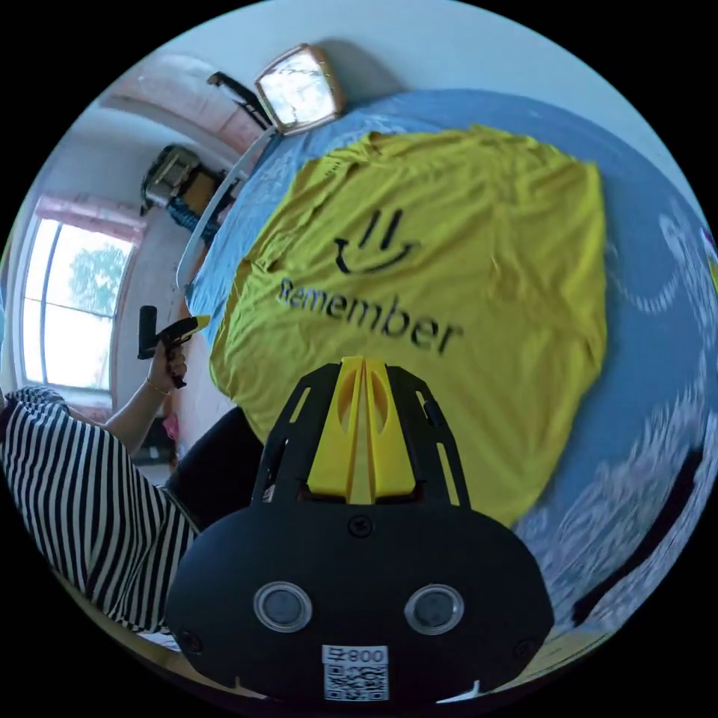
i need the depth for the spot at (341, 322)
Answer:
roughly 31.9 centimetres
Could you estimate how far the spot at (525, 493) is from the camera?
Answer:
roughly 17.0 centimetres
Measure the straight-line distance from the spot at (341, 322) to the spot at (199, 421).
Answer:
roughly 278.4 centimetres
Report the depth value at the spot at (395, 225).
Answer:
roughly 29.1 centimetres
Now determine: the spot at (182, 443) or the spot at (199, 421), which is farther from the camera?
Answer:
the spot at (182, 443)
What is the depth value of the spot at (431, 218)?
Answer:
roughly 26.2 centimetres
